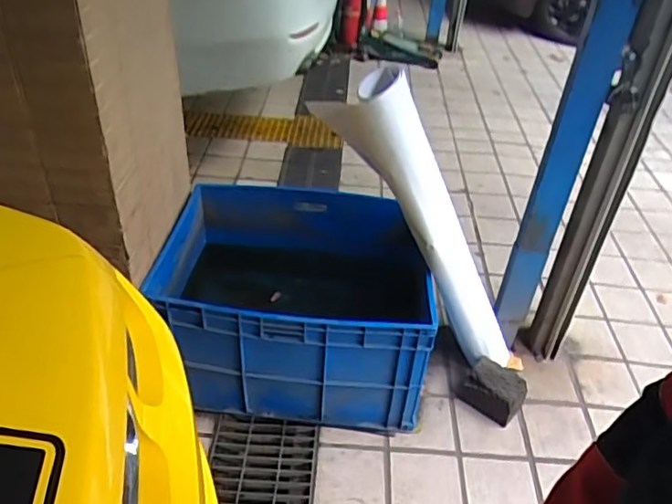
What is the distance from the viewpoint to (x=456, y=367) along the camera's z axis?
2023 millimetres

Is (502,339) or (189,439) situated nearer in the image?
(189,439)

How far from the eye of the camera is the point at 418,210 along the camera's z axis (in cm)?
164.7

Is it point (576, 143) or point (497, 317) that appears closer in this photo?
point (576, 143)

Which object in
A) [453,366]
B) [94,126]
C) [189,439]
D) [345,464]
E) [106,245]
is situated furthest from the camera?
[453,366]

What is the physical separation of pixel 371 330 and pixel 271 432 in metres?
0.550

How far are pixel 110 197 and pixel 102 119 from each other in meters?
0.207

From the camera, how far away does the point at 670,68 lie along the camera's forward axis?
1.455 m

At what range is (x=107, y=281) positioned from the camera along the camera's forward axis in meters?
0.867

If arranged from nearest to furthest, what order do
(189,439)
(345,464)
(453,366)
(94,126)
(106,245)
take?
(189,439) < (94,126) < (106,245) < (345,464) < (453,366)

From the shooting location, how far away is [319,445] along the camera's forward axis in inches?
71.23

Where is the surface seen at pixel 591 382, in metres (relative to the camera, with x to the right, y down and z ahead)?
(0.879, 0.448, 2.031)

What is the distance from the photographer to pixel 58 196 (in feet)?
4.885

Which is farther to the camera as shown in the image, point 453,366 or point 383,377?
point 453,366

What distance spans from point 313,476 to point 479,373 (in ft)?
2.003

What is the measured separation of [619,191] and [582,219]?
0.144 metres

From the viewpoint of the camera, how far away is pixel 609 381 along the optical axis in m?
2.054

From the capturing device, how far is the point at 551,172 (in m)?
1.656

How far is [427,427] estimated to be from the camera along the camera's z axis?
72.85 inches

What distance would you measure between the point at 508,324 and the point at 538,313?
0.382ft

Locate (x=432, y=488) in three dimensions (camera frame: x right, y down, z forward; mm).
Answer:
(278, 681, 1702)

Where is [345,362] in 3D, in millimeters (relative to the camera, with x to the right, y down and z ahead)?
(27, 307, 1633)

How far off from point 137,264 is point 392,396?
2.693ft
